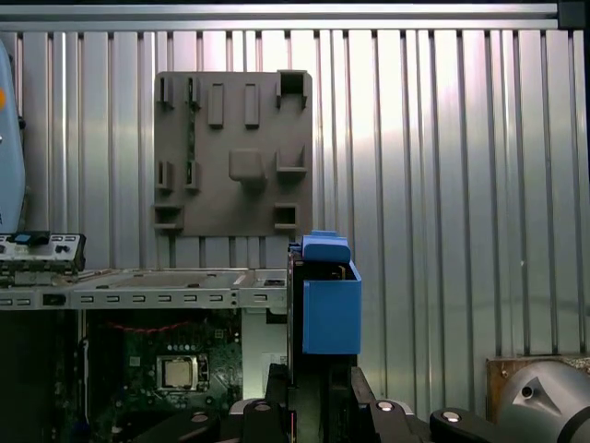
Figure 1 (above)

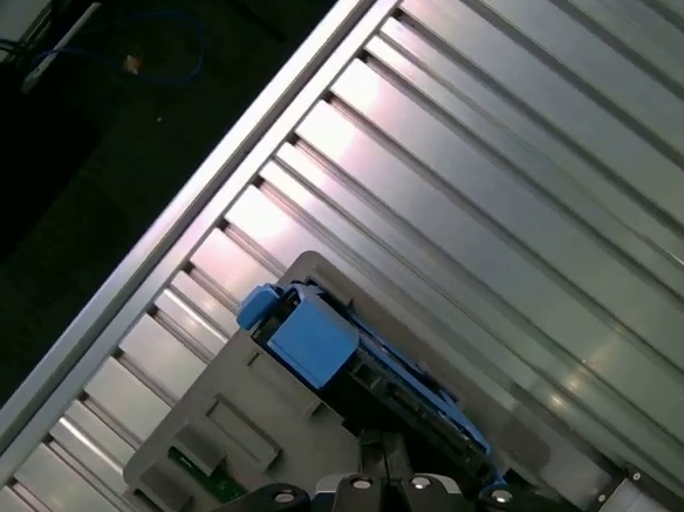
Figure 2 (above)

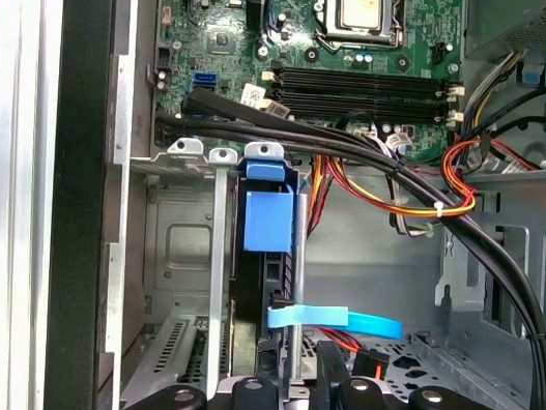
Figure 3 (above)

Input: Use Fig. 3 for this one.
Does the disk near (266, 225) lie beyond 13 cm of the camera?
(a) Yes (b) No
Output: (a)
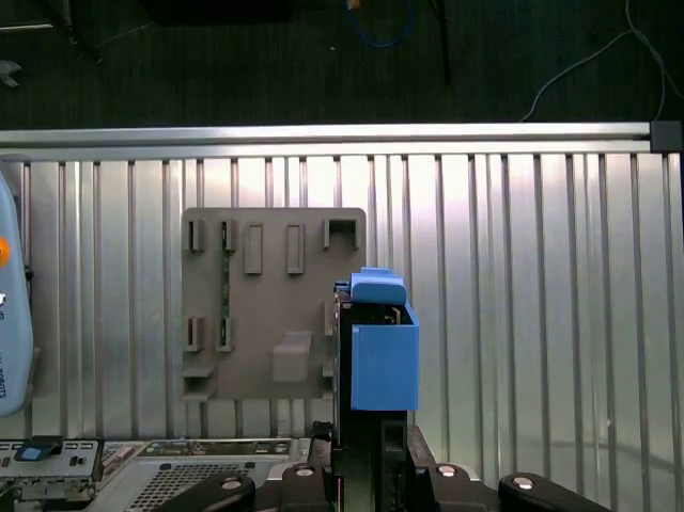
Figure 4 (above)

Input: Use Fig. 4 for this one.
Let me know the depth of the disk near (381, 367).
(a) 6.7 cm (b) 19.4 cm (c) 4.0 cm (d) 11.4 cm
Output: (d)
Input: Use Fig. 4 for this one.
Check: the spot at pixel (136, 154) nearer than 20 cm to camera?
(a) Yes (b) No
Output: (b)
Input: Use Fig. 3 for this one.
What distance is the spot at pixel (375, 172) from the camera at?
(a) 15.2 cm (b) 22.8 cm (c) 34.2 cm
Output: (c)
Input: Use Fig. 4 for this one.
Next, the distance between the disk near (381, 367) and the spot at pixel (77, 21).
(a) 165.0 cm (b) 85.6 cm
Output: (a)
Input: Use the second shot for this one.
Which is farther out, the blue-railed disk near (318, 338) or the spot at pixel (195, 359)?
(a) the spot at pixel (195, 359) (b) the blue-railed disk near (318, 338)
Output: (a)
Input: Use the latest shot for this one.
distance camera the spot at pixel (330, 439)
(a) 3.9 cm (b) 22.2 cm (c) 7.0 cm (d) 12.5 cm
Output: (d)
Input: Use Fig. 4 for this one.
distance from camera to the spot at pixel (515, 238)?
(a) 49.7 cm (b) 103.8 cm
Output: (a)
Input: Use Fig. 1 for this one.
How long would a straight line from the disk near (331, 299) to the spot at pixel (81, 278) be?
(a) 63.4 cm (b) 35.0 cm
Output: (b)
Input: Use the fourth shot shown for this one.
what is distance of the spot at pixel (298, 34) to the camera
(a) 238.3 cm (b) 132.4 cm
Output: (b)
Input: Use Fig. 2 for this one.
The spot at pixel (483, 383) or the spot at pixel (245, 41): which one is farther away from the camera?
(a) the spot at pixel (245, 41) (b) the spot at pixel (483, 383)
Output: (a)
